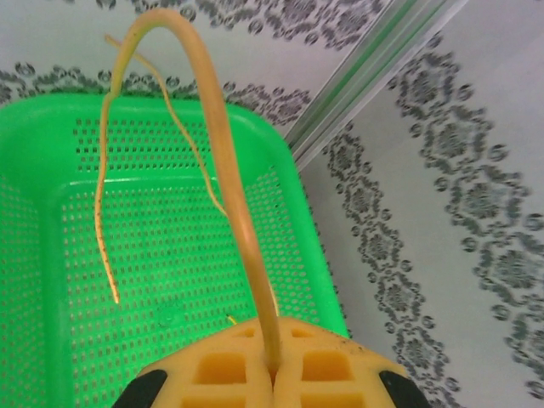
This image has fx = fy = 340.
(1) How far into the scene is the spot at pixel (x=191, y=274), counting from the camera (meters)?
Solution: about 0.353 m
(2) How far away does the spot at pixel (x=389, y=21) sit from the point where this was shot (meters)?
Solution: about 0.311 m
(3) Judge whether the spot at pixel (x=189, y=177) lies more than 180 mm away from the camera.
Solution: yes
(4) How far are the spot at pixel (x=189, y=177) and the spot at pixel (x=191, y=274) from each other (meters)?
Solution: about 0.113 m
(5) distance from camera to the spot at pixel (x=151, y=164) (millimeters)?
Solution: about 361 mm
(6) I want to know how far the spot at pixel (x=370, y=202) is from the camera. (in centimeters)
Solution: about 39.3 cm
